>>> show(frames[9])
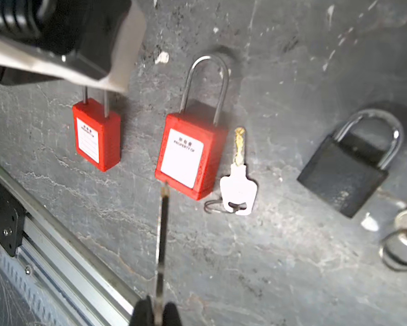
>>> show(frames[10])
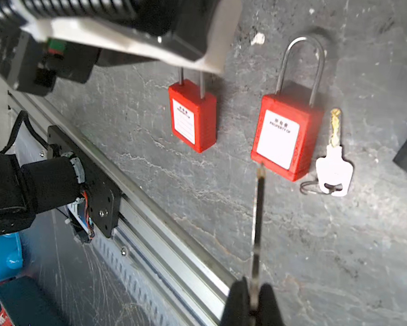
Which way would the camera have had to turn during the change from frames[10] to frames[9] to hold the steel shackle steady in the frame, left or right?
left

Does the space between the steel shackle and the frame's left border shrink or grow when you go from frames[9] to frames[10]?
grow

